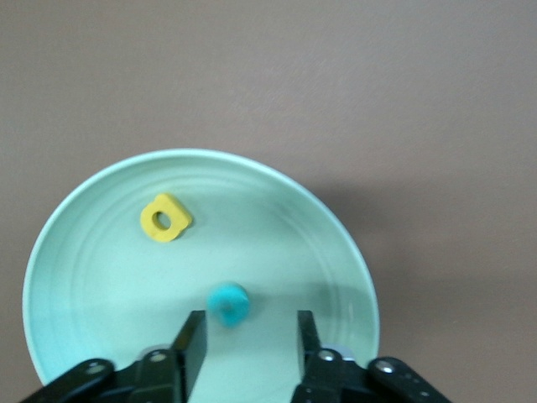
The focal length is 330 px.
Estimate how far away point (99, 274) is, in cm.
19.4
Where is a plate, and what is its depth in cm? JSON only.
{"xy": [111, 293], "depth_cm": 19.8}
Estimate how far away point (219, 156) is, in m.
0.160
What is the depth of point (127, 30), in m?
0.178
